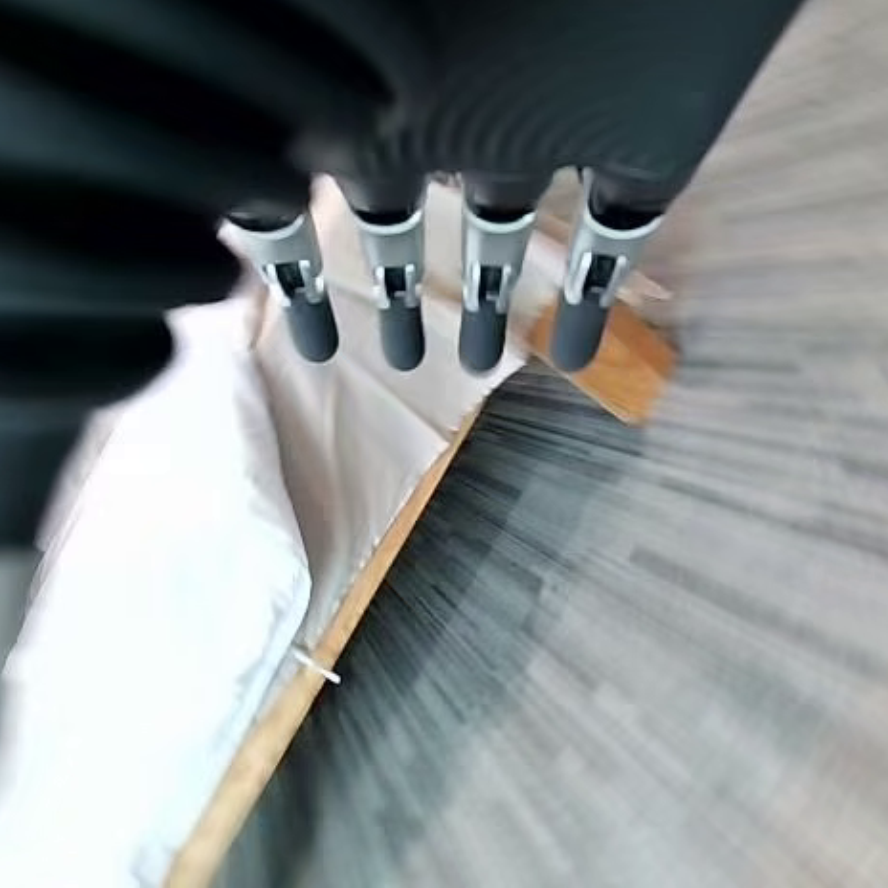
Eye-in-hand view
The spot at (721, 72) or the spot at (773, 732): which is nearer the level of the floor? spot at (773, 732)
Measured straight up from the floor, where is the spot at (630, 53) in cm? 59.7
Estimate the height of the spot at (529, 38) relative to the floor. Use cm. 60.7
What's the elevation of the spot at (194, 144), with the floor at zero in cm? 62.8
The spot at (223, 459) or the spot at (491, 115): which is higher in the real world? spot at (491, 115)
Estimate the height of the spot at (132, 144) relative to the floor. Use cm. 63.3
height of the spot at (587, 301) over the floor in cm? 55.4
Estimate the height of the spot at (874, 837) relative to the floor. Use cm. 0.0
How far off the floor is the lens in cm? 62.5
